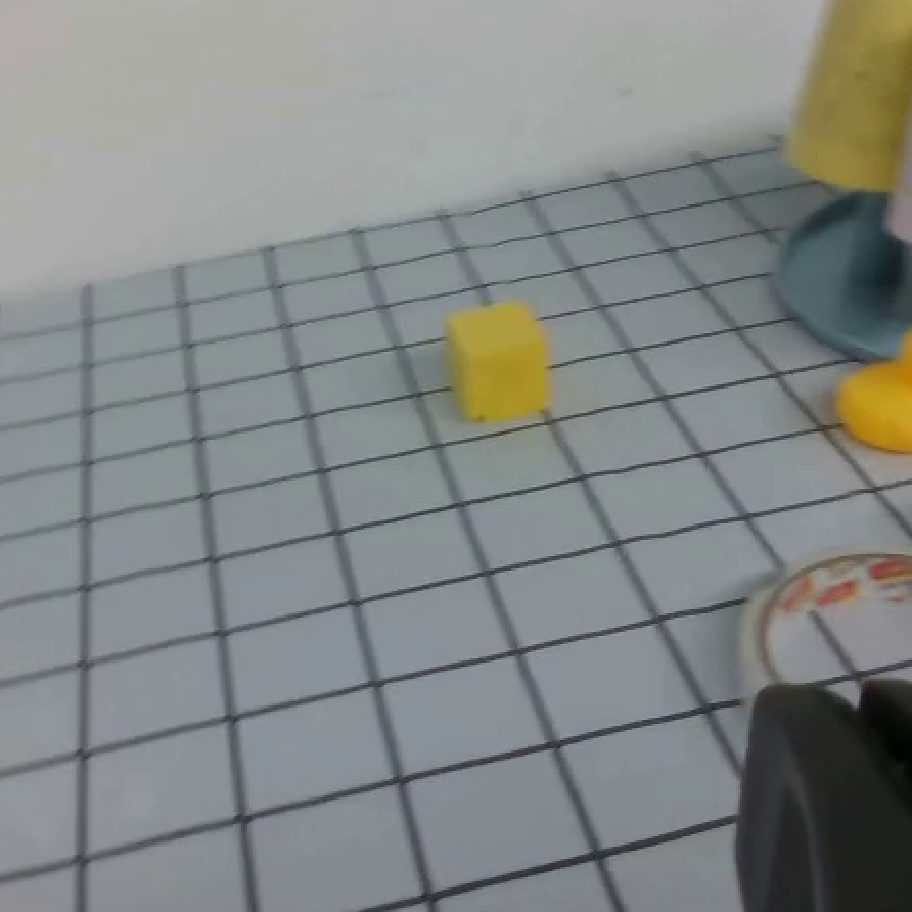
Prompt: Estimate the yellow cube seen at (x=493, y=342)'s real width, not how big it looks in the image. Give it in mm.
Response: about 37 millimetres

